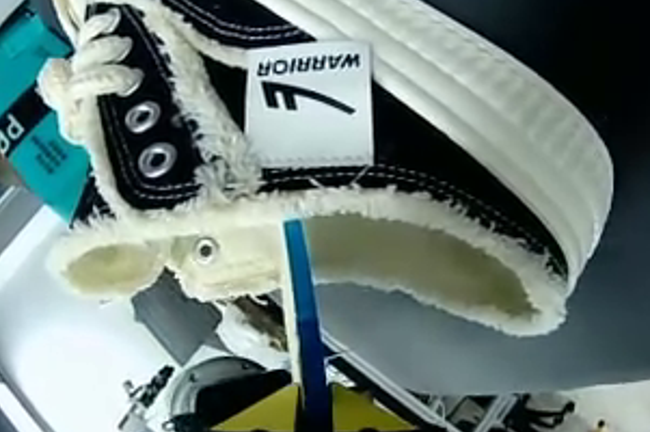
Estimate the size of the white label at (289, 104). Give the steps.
True size ≈ 3.2 cm
Endpoints: (246, 106), (369, 102)
Size in the image = √((369 - 246)² + (106 - 102)²) = 123 px
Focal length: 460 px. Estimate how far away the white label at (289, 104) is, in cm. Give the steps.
Distance = focal length × true size / size in the image = 460 × 3.2 / 123 = 12.0 cm
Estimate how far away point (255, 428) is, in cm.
8.3
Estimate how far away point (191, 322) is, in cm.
308.0
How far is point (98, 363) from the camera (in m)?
2.979
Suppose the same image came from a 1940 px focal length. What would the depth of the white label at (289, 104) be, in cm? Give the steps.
Distance = focal length × true size / size in the image = 1940 × 3.2 / 123 = 50.5 cm
